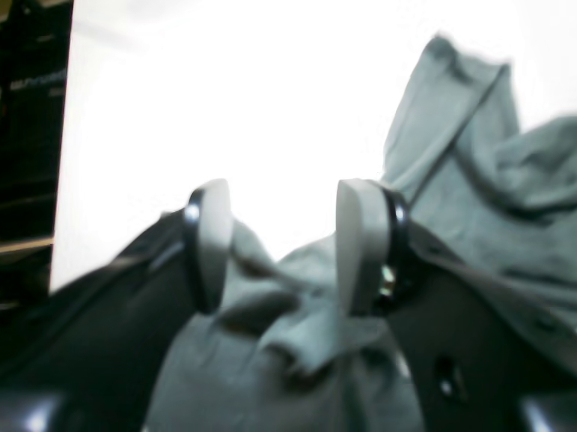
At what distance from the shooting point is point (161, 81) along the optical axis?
15.26 inches

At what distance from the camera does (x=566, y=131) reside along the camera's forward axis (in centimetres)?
29.1

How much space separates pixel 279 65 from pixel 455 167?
0.219 metres

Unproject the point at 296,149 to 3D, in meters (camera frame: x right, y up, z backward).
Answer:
(0.008, 0.068, -0.337)

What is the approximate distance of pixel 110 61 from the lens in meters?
0.411

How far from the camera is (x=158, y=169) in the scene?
1.160 ft

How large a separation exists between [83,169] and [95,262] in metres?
0.113

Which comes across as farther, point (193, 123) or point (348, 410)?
point (193, 123)

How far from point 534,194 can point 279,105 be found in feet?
0.835

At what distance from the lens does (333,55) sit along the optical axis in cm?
36.6

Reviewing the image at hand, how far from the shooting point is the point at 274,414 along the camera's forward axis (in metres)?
0.269

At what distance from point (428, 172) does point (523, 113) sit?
0.105 meters

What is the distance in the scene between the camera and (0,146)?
2.225 ft

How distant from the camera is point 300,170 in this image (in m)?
0.329

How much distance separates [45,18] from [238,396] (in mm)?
1172

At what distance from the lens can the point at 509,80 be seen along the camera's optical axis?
0.316 m

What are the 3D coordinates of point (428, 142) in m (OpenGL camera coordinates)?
(0.134, 0.071, -0.315)

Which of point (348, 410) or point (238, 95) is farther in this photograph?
point (238, 95)

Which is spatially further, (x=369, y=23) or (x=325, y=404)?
(x=369, y=23)

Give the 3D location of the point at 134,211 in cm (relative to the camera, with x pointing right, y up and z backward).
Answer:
(-16.2, 0.5, -34.3)

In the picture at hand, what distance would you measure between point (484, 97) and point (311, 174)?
18.1cm
